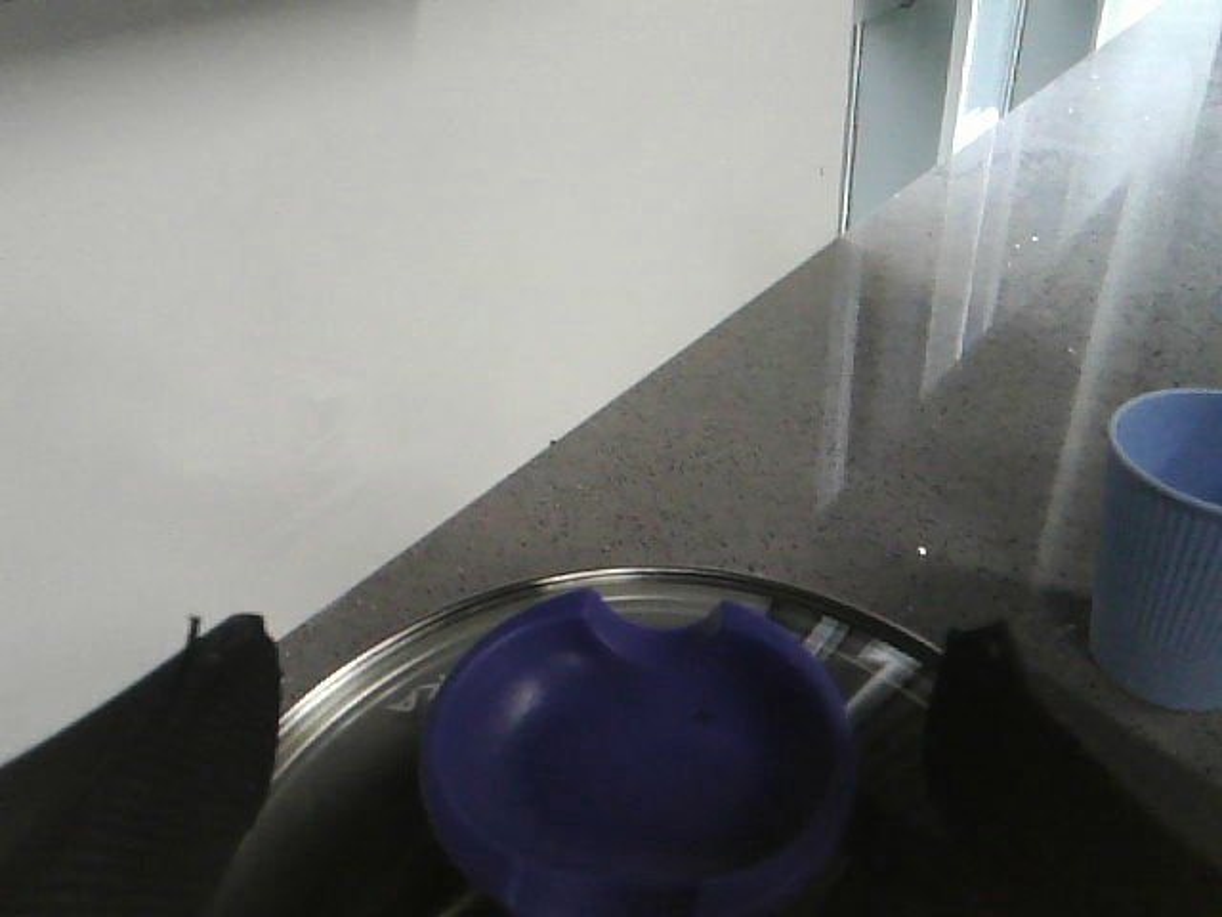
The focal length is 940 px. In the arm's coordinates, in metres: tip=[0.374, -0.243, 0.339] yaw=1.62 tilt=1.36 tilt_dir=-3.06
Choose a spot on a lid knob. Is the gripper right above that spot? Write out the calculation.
Lid knob: at (638, 755)
Going straight down, the gripper lands at: (629, 836)
Gap right in the picture ~ 0.002 m
Gap up in the picture ~ 0.013 m
Picture right, in the arm's axes = (cos(yaw), sin(yaw)) = (cos(1.62), sin(1.62)) = (-0.049, 0.999)
Picture up, in the arm's axes = (-sin(yaw), cos(yaw)) = (-0.999, -0.049)
Move = gap right * picture right + gap up * picture up = 0.002 * (-0.049, 0.999) + 0.013 * (-0.999, -0.049) = (-0.013, 0.001) m
New position = tip + move = (0.374, -0.243) + (-0.013, 0.001) = (0.361, -0.242) m
Length of the move = sqrt((-0.013)**2 + 0.001**2) = 0.013 m
Lined up (within 0.02 m)? 0.013 < 0.02, so yes
